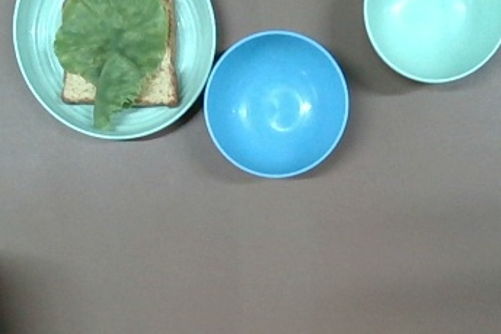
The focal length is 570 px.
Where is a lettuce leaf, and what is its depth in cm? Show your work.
Location: (112, 37)
Edges: (63, 13), (149, 73)
Size in the image = sqrt((149 - 63)^2 + (73 - 13)^2) = 105 px
True size ≈ 10.1 cm
Distance from the camera = focal length * true size / size in the image = 570 * 10.1 / 105 = 54.8 cm
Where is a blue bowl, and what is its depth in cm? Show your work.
Location: (277, 102)
Edges: (276, 31), (276, 177)
Size in the image = 177 - 31 = 146 px
True size ≈ 13.5 cm
Distance from the camera = focal length * true size / size in the image = 570 * 13.5 / 146 = 52.7 cm
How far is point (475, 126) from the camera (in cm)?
58.0
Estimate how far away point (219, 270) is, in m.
0.61
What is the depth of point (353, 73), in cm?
57.4
